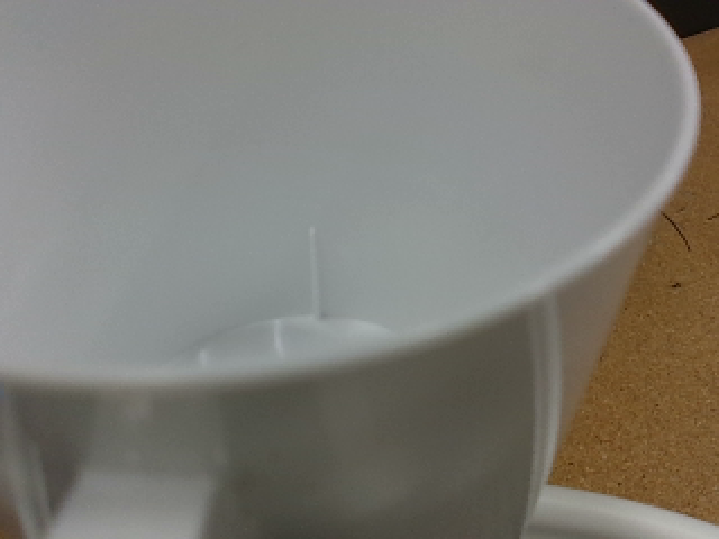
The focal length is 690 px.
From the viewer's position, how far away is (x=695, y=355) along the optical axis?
474 mm

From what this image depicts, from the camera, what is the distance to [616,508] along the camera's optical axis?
0.17m

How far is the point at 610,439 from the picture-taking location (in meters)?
0.42

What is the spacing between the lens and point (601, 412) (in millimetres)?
440

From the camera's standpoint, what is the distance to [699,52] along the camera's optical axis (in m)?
0.93

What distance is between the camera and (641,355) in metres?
0.48

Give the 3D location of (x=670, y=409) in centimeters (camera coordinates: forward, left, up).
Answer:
(43.8, -18.9, -8.9)

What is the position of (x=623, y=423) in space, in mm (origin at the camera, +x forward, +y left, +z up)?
(431, -157, -96)

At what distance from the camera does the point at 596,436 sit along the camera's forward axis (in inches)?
16.70

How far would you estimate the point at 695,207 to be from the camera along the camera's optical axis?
624 millimetres

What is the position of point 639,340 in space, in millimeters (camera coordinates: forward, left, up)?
(490, -190, -51)

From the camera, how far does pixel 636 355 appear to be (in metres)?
0.48
